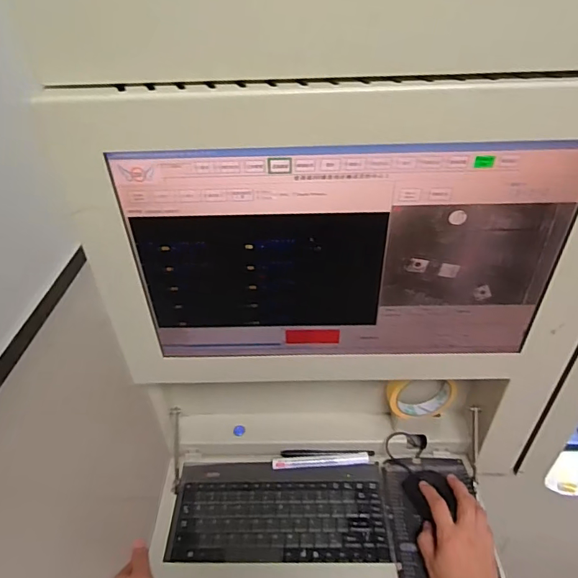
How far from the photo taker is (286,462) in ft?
2.256

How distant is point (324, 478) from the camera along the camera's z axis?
2.203ft

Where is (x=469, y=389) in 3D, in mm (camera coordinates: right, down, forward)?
(256, 141, 667)

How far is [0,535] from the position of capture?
5.161 ft

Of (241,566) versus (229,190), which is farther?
(241,566)

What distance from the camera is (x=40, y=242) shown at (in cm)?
177.9

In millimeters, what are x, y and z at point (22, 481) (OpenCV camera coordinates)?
(-934, 672, 1646)

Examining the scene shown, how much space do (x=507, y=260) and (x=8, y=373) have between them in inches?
72.19

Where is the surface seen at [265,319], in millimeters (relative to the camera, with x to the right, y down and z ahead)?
(-25, 32, 503)

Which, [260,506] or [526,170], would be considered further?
[260,506]

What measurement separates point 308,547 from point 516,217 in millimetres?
467

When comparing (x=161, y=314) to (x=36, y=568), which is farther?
(x=36, y=568)

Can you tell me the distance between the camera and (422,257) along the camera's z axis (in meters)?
0.447

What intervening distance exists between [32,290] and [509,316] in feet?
5.933

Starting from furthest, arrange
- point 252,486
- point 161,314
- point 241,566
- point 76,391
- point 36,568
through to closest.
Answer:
point 76,391, point 36,568, point 252,486, point 241,566, point 161,314

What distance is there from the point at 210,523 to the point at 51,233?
5.095 feet

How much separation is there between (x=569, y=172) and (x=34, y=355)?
1911 millimetres

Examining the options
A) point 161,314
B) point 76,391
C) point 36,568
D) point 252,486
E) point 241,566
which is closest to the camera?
point 161,314

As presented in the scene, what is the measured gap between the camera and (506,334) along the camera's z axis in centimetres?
51.2

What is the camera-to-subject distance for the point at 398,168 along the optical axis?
38.7 centimetres

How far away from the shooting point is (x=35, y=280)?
1.809 metres

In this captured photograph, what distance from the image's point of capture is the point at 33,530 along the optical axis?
1.643m

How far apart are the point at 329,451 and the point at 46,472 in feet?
4.687
